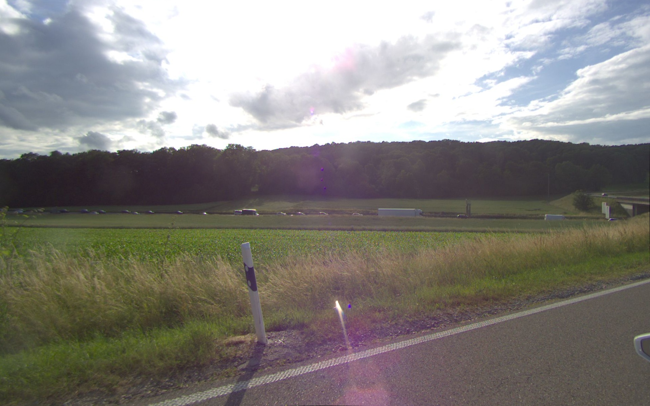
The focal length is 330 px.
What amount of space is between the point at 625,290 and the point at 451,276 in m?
3.01

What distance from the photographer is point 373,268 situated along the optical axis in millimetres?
7247

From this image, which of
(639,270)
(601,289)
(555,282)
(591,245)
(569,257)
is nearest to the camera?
(601,289)

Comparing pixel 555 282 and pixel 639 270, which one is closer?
pixel 555 282

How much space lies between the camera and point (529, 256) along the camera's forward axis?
9.03 metres

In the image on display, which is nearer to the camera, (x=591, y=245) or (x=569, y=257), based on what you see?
(x=569, y=257)

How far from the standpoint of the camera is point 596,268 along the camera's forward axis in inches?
318

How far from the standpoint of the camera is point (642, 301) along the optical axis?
5.34 meters

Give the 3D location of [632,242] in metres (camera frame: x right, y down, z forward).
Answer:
(11.32, 1.31, 12.36)

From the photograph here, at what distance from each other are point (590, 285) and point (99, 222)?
82.1 metres

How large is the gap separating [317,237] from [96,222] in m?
62.9

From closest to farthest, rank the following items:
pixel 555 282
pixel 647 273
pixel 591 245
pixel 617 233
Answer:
pixel 555 282, pixel 647 273, pixel 591 245, pixel 617 233

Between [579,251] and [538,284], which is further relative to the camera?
[579,251]

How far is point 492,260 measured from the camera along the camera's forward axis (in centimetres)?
802

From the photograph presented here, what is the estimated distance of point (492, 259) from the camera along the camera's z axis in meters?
8.06

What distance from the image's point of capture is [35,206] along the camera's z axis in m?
5.30

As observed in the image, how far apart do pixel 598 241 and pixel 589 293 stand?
6.78 m

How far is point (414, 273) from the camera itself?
25.4ft

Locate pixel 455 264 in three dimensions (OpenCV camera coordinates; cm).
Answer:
(299, 131, 777)

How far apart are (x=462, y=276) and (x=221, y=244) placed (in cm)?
1694

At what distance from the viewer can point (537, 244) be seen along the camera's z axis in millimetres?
9509

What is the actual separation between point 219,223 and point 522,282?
61.5m

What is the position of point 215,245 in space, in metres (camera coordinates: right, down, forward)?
(-6.50, 2.25, 19.40)
